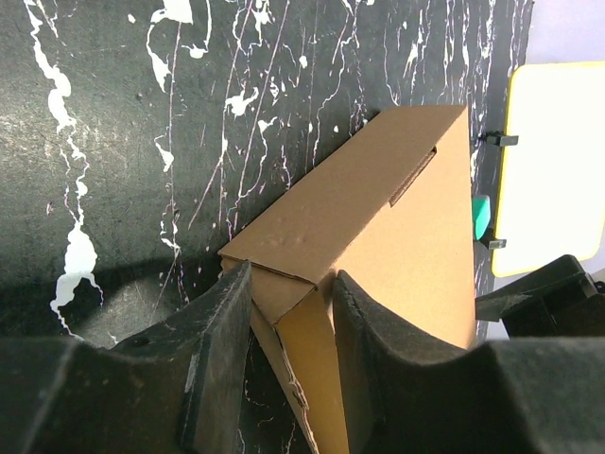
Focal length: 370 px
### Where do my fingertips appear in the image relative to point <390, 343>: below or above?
above

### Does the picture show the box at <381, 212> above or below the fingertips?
above

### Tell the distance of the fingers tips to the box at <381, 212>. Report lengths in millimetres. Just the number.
53

